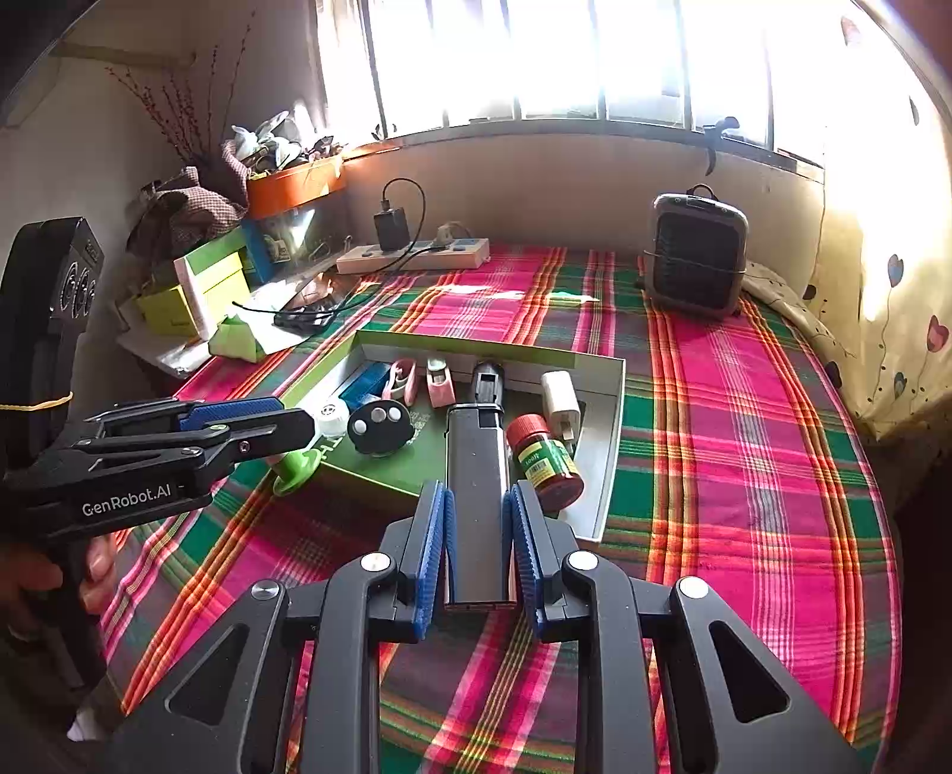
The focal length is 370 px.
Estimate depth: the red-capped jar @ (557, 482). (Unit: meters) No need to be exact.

approx. 0.19 meters

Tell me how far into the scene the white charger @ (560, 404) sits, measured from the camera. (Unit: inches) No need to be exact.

approx. 9 inches

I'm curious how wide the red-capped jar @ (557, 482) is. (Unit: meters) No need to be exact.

approx. 0.03 meters

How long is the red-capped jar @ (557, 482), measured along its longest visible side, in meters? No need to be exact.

approx. 0.06 meters

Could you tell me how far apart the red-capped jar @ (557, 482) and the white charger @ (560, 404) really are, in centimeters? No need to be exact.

approx. 6 centimeters

